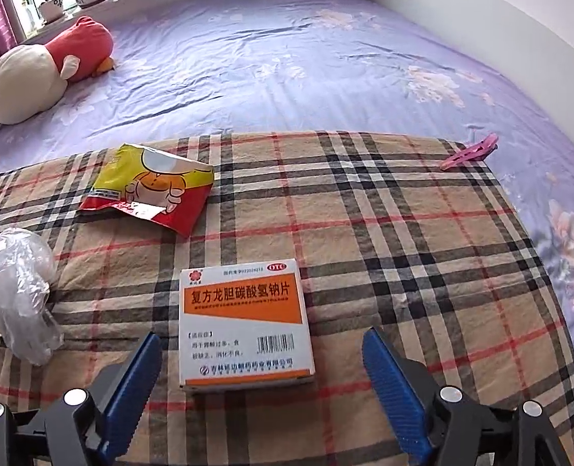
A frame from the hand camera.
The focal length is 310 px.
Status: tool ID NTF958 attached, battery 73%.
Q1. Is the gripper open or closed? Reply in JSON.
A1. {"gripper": "open"}

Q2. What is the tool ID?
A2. NTF958

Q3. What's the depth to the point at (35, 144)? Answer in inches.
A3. ~24.2in

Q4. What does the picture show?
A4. A gripper is positioned over an orange and white medicine box lying on a plaid cloth, with a few other small items around it.

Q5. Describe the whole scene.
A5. A brown plaid cloth is spread over a lilac floral sheet, with an orange and white box of tablets between the two jaws of a gripper. A red and yellow packet lies behind the box, a clear plastic bag is at the left edge, and a pink clip is at the far right of the cloth. A red and cream plush toy sits at the back left.

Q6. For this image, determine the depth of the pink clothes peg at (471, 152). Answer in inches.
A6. ~8.5in

